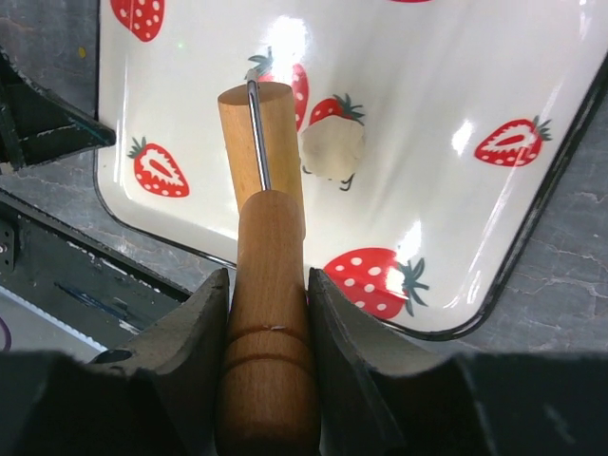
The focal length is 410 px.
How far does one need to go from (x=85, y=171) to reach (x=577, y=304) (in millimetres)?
436

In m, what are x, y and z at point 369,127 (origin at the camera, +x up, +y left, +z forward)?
(0.072, -0.046, 0.301)

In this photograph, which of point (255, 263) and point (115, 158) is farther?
point (115, 158)

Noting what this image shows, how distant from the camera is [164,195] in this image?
0.372m

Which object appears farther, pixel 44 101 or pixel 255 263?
pixel 44 101

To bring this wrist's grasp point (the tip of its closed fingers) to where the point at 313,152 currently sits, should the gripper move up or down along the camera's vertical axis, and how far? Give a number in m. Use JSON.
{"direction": "up", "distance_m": 0.074}

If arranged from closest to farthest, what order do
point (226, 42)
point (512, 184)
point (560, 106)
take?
point (560, 106), point (512, 184), point (226, 42)

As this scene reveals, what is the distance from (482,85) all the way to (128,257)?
35.6 centimetres

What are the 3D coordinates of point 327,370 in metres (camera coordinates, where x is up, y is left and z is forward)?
(-0.034, -0.005, 0.099)

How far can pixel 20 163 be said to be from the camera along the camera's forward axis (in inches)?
11.62

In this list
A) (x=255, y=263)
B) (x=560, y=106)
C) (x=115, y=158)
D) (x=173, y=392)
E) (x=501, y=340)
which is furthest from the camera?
(x=115, y=158)

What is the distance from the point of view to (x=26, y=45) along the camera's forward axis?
36.4cm

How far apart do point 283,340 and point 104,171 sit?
0.340 meters

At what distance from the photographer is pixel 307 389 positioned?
10.5 cm

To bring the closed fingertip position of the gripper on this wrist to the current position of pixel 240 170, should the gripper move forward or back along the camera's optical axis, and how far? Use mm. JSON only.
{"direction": "forward", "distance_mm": 57}

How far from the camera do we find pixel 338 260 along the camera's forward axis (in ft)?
1.125

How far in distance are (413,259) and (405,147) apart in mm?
87

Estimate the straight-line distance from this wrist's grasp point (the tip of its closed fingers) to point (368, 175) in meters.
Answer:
0.183

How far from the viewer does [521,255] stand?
0.302 m

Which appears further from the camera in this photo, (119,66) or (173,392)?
(119,66)

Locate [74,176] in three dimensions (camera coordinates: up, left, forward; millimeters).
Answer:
(53, 234, 401)

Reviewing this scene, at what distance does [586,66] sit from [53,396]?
309mm

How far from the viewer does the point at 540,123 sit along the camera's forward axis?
0.270 meters

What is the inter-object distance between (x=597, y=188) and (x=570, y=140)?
0.037 meters

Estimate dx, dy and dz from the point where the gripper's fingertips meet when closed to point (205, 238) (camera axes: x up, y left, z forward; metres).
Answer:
(0.008, 0.079, 0.225)

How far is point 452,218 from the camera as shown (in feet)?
1.002

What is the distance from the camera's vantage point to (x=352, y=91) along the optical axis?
295 mm
